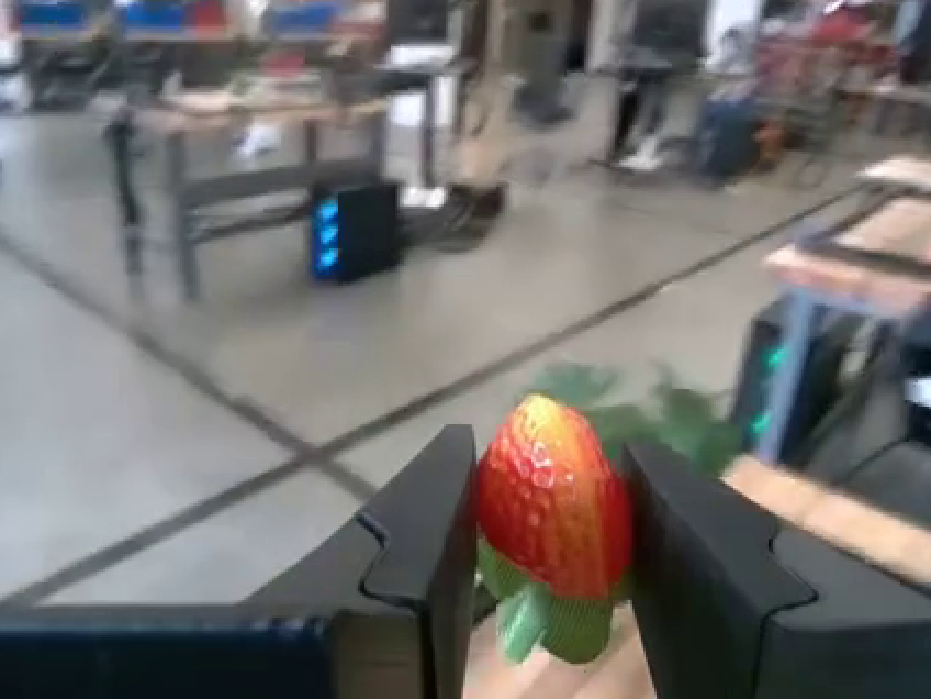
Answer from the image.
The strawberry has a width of 2.3 cm.
